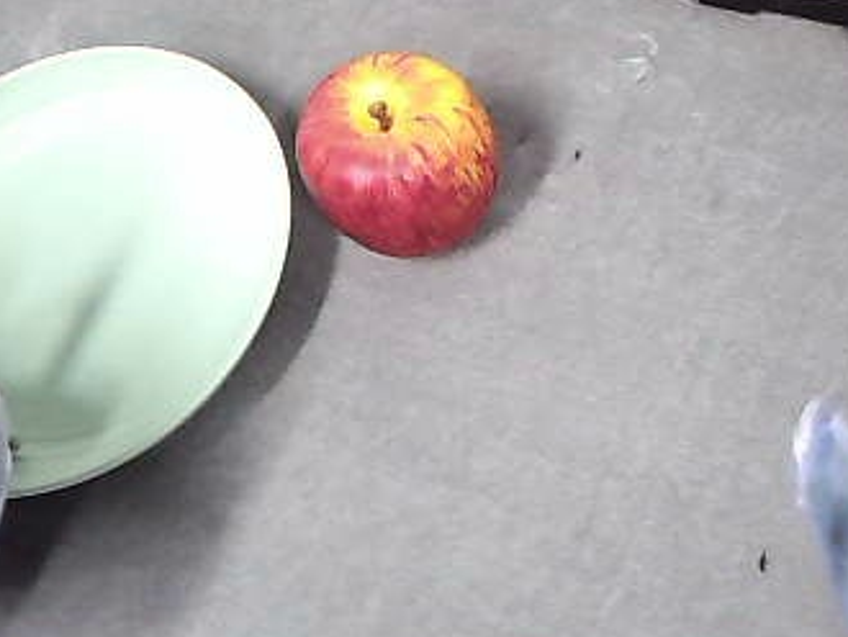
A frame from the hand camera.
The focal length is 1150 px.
Question: Could you estimate how far the red apple at (399, 150) is from the camera? I need it in meters. Digits only.
Answer: 0.401

Question: The green plate at (68, 247) closer than 0.2 metres to the fingertips? Return a boolean.
Answer: False

Question: how far sideways is the red apple at (399, 150) from the tool tip
I need it in meters.
Answer: 0.003 to the left

